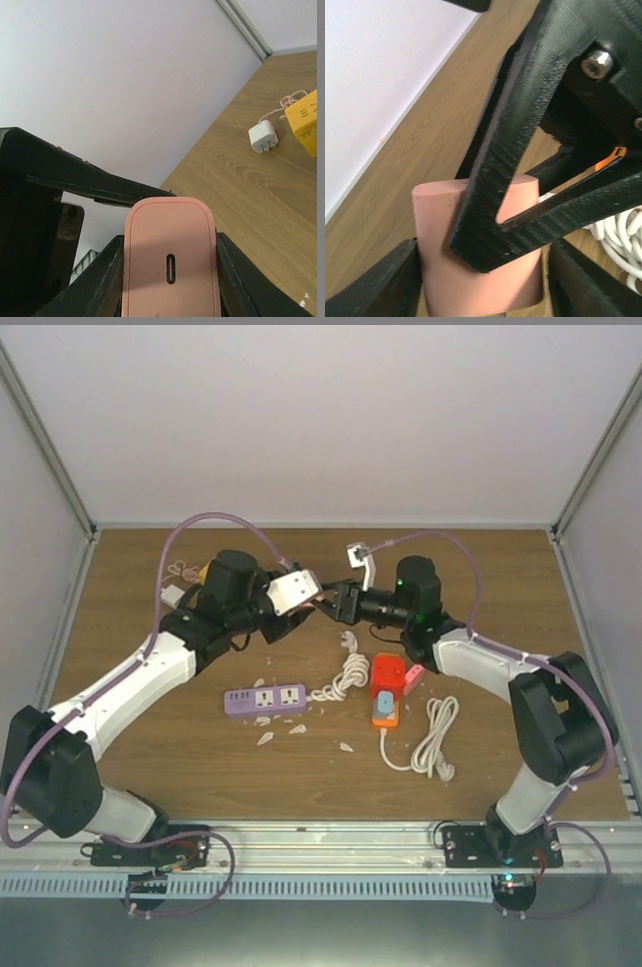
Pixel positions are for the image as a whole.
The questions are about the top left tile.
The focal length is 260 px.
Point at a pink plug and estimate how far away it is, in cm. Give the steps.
Pixel: (170, 277)
Opposite edges: (125, 256), (216, 256)
Span in pixels = 216 − 125 = 91 px
Actual span ≈ 2.7 cm
Depth = focal length × actual span ÷ span in pixels = 260 × 2.7 ÷ 91 = 7.7 cm
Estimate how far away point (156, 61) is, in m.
0.623
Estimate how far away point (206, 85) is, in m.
0.677
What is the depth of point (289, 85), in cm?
51.3
